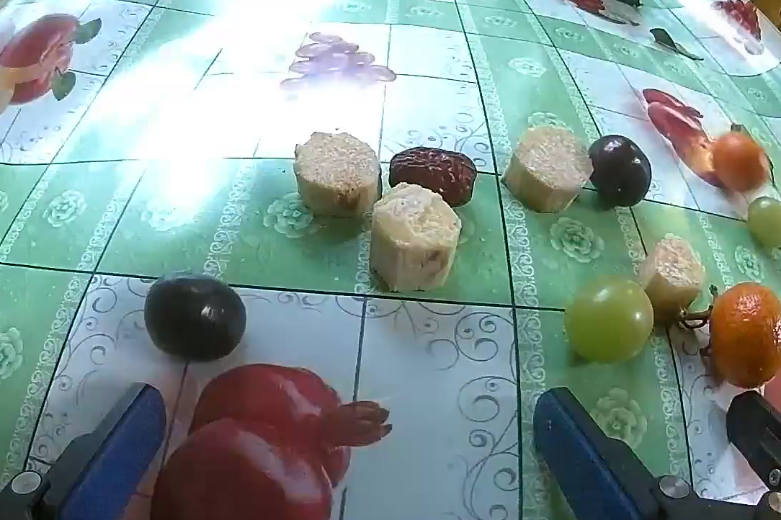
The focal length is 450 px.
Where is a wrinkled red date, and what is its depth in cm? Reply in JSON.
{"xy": [441, 171], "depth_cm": 14.1}
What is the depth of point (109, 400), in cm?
11.3
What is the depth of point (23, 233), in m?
0.150
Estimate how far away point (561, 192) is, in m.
0.144
